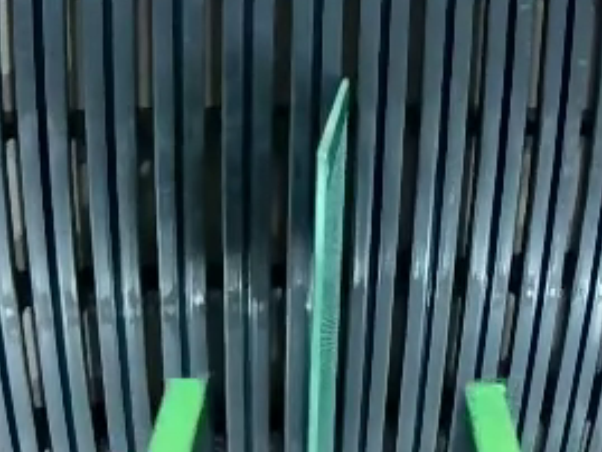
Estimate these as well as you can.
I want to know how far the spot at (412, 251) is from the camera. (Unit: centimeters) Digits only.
20.3
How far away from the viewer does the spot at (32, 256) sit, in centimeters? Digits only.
18.7
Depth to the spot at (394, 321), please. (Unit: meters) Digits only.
0.210
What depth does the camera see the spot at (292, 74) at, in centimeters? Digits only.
18.2
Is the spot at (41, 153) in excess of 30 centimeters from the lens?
No.
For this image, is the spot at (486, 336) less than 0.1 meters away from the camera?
No.
